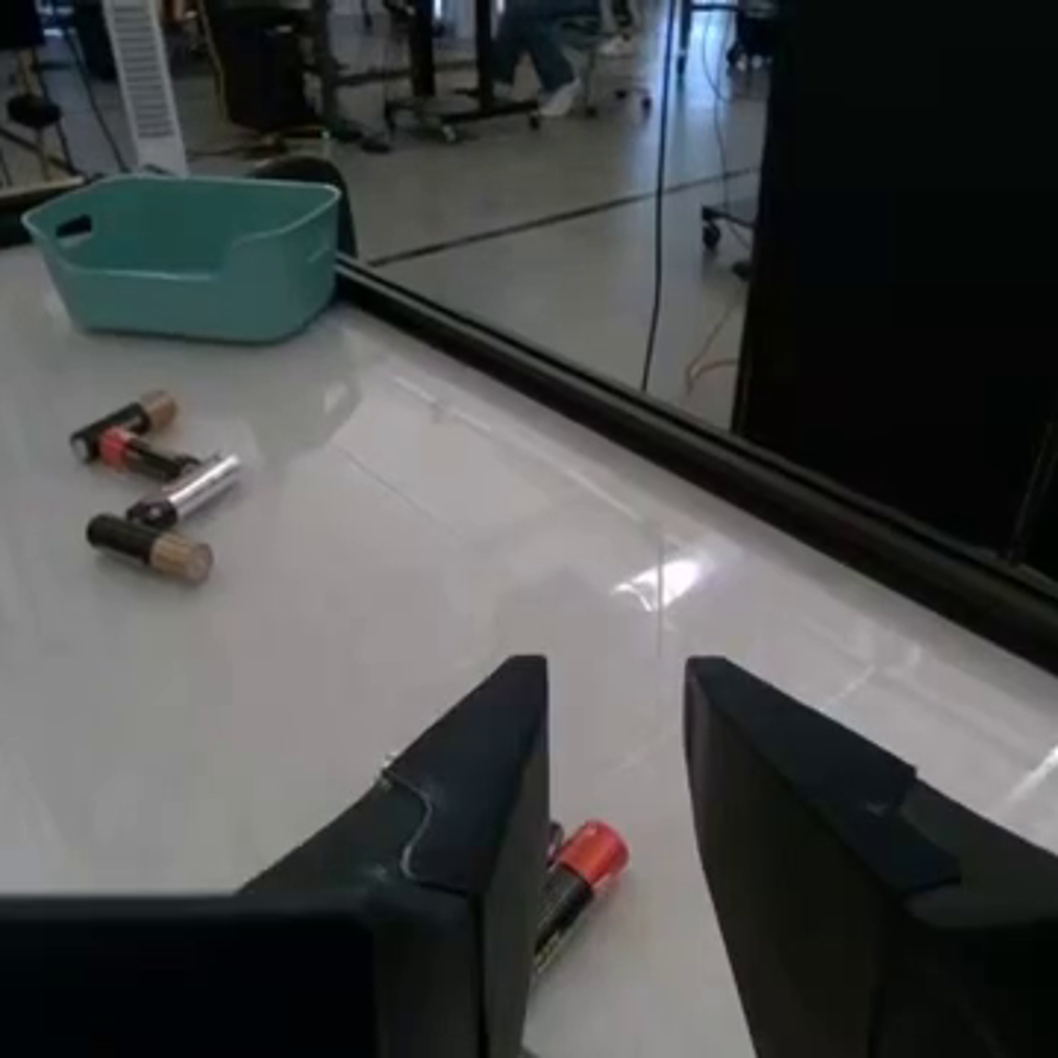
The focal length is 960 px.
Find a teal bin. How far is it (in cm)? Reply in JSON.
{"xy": [204, 289], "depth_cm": 48.1}
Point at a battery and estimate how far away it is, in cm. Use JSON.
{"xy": [210, 480], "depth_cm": 37.0}
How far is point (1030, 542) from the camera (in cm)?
158.3
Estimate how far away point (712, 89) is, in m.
4.684
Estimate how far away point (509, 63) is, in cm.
477.6
